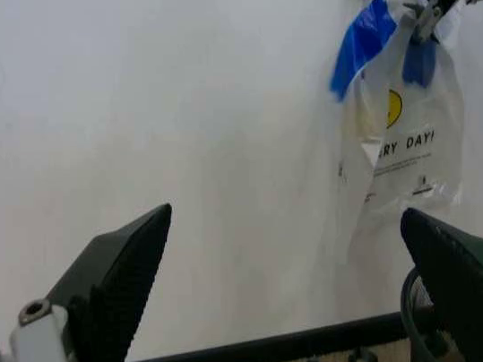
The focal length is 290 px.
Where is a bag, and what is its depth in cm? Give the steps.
Location: (401, 140)
Endpoints: (343, 126), (462, 121)
Apparent size = √((462 − 343)² + (126 − 121)²) = 119 px
Actual size ≈ 21.4 cm
Distance from the camera = focal length × actual size ÷ apparent size = 290 × 21.4 ÷ 119 = 52.2 cm
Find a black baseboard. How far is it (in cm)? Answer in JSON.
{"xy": [382, 329], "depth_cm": 61.3}
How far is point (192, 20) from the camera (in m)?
0.448
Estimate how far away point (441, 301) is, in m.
0.101
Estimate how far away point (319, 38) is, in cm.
46.4
